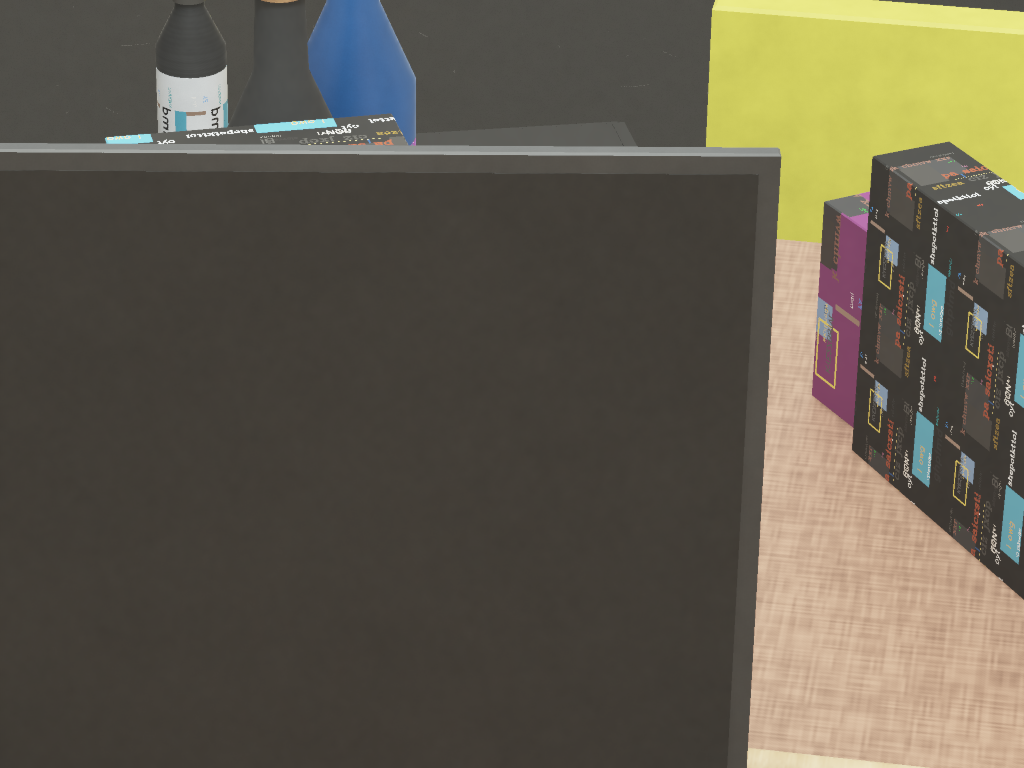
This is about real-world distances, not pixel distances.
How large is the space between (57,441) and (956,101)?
2257mm

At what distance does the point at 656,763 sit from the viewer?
155.7 centimetres

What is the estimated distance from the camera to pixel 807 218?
3699 millimetres

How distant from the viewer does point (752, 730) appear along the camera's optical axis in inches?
70.87

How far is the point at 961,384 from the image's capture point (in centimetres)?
193.5

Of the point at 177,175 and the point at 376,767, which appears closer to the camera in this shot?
the point at 177,175

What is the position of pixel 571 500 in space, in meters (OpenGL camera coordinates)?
(0.026, -0.051, -1.491)

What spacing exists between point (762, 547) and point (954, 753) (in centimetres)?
22.5

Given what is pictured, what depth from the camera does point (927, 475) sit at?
1990mm

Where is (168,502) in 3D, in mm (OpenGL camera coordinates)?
(-149, -51, -1488)

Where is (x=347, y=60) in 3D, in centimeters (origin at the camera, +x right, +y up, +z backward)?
(-9.8, 19.3, -205.1)

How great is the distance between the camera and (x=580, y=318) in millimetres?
1450

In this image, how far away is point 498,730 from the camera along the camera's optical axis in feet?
5.07

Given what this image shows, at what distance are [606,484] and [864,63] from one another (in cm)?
217.6

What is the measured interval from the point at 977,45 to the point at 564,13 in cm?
169.2

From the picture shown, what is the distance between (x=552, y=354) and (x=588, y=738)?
0.644 ft

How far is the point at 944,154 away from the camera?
1980mm

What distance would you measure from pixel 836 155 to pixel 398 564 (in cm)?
221.4

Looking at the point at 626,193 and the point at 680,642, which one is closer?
the point at 626,193

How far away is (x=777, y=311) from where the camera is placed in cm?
223.2

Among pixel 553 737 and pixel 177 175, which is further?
pixel 553 737
